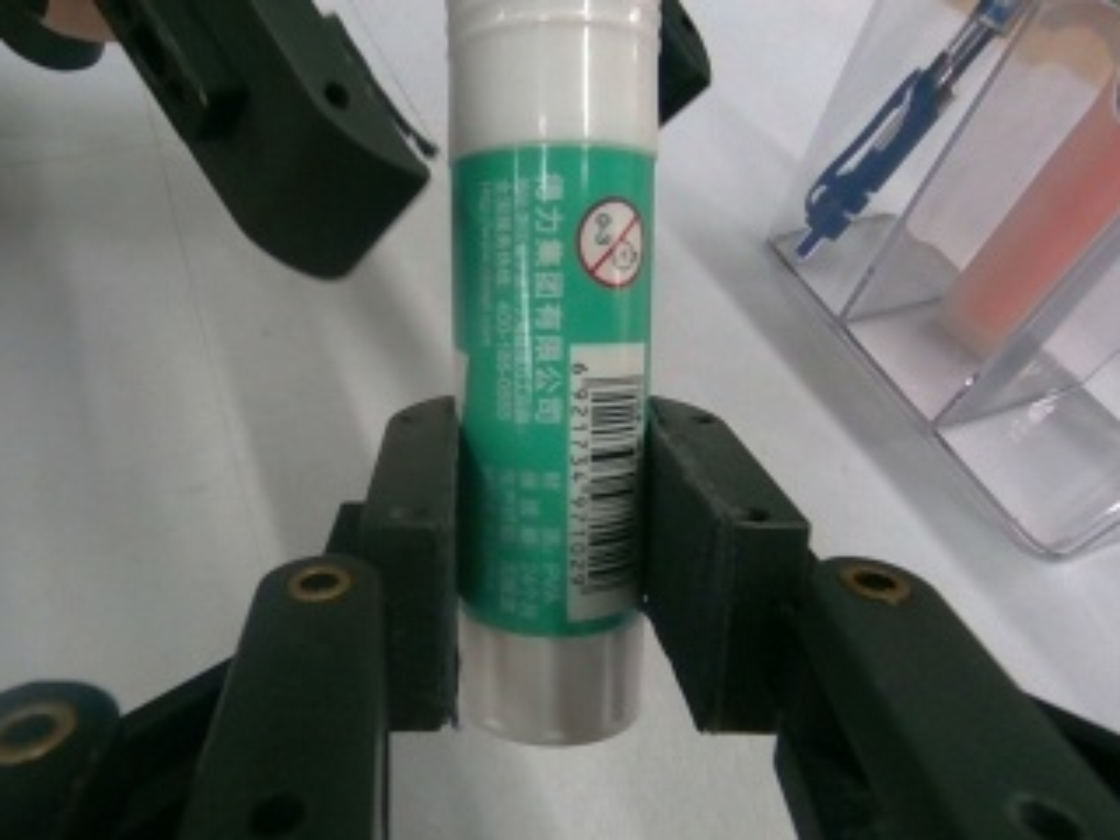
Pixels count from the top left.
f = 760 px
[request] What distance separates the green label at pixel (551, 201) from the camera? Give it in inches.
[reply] 3.2 inches.
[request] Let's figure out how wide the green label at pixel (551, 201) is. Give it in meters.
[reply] 0.021 meters.
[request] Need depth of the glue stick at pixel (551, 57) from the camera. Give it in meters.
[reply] 0.079 meters.
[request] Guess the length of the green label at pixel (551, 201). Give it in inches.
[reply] 2.2 inches.
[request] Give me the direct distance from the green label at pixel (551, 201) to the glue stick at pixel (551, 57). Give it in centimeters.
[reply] 1.5 centimeters.
